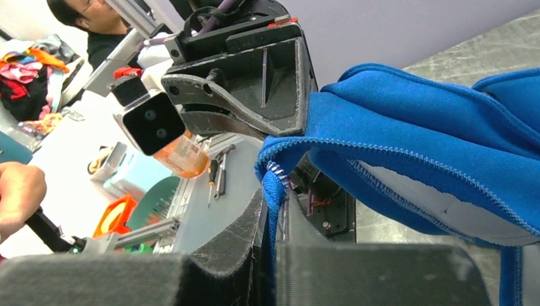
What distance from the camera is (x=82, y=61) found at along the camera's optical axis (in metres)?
2.903

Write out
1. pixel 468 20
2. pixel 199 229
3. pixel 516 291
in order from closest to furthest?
pixel 516 291 < pixel 468 20 < pixel 199 229

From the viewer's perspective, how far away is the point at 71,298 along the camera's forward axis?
0.032 meters

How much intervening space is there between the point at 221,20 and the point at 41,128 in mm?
2922

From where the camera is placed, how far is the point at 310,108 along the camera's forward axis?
0.180 m

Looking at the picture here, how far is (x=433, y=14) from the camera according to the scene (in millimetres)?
623

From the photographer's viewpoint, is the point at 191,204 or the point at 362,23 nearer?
the point at 362,23

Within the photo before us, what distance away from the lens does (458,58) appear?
2.017 ft

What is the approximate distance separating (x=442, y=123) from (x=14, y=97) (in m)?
3.168

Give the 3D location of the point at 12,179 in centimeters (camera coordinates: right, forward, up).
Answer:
(-71.0, 95.5, -7.3)

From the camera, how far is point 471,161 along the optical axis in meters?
0.144

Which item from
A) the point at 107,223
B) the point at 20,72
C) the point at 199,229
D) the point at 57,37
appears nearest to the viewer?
the point at 199,229

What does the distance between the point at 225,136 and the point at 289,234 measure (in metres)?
0.953

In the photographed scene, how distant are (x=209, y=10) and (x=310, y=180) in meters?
0.314

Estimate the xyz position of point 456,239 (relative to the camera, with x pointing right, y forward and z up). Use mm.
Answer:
(251, 425, -116)

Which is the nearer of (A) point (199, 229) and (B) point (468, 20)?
(B) point (468, 20)

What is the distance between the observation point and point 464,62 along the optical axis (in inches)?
23.63

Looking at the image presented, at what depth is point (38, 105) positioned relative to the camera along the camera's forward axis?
2.677m

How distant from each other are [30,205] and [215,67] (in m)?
0.958

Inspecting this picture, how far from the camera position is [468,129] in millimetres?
157

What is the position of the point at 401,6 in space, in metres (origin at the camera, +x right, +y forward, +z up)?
(0.256, 0.623, 0.284)

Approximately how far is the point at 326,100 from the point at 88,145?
2.932 m

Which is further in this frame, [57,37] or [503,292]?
[57,37]
